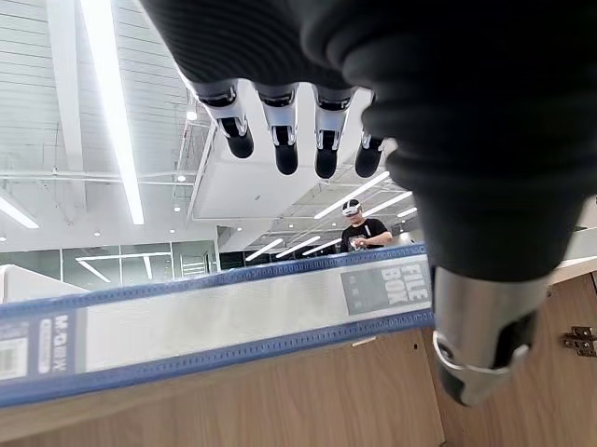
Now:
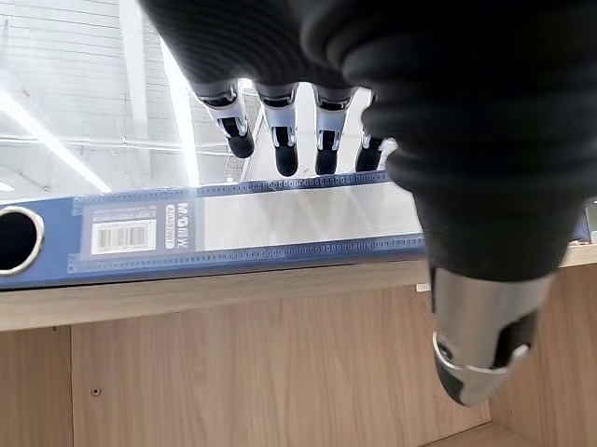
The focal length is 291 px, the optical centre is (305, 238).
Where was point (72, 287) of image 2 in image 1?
out of view
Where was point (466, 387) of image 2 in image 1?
on the gripper
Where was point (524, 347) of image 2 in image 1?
on the gripper
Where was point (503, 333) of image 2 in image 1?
on the gripper
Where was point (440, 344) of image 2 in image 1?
on the gripper
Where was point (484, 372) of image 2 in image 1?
on the gripper
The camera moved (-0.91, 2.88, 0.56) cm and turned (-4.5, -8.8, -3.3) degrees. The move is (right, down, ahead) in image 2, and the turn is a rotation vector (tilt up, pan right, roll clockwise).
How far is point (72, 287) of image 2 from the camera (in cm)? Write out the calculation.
Match in image 1: out of view, so can't triangulate
Depth ≈ 12.9 cm
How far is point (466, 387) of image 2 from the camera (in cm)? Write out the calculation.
Match in image 1: it moves with the camera, so can't triangulate
Depth ≈ 8.1 cm
